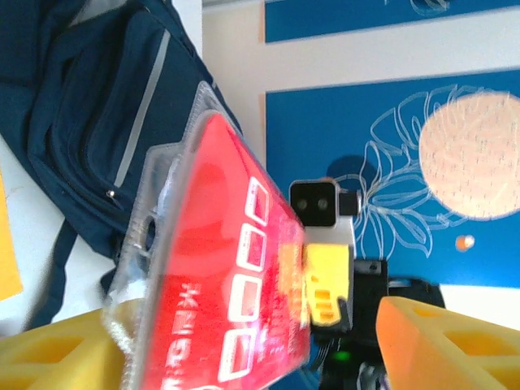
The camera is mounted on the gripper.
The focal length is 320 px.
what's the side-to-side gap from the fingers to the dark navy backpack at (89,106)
left by 18.4 cm

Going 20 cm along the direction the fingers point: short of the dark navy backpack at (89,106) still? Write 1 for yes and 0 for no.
1

